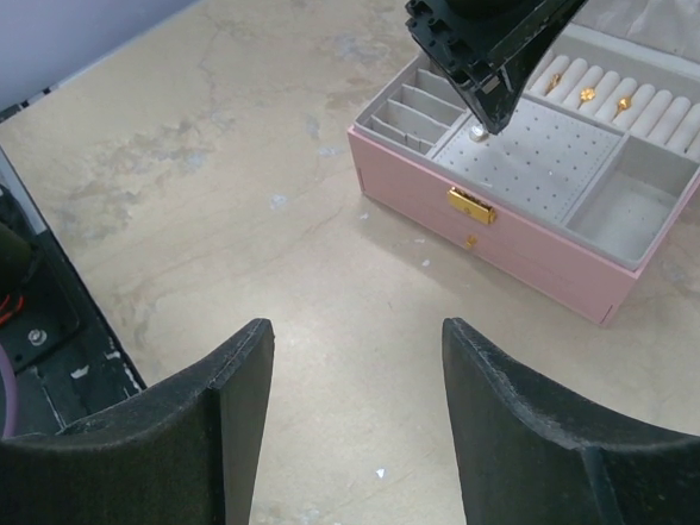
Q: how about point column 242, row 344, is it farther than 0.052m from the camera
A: Yes
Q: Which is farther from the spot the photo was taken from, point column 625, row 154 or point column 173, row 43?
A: Point column 173, row 43
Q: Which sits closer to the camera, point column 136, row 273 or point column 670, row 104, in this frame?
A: Point column 670, row 104
